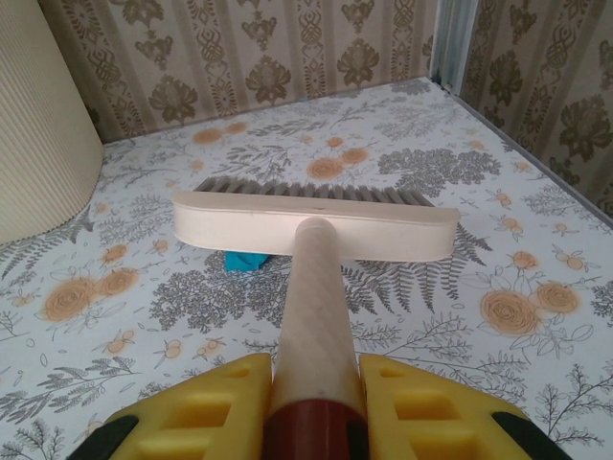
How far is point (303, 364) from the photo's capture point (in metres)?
0.087

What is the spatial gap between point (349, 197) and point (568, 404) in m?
0.189

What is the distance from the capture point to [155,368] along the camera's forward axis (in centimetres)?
27.3

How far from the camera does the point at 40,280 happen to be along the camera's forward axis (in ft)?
1.135

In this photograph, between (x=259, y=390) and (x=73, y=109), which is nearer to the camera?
(x=259, y=390)

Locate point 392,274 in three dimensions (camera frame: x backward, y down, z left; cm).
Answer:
(-31.5, 3.8, -7.0)

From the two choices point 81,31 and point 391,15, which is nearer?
point 81,31

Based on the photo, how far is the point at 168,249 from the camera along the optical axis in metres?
0.360

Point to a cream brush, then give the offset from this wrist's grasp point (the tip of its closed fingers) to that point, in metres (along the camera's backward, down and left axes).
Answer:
(311, 225), offset (-0.082, -0.037, 0.000)

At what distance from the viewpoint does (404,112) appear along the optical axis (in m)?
0.503

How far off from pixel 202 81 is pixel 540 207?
0.459m

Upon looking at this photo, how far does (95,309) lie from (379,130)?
36.9cm

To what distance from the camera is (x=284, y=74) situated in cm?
55.9

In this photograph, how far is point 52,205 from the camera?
38.1cm

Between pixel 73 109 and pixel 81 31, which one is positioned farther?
pixel 81 31

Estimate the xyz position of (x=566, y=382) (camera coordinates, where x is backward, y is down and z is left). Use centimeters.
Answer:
(-24.1, 10.0, -16.7)

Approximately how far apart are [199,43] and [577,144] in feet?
1.590

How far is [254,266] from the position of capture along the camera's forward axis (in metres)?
0.325
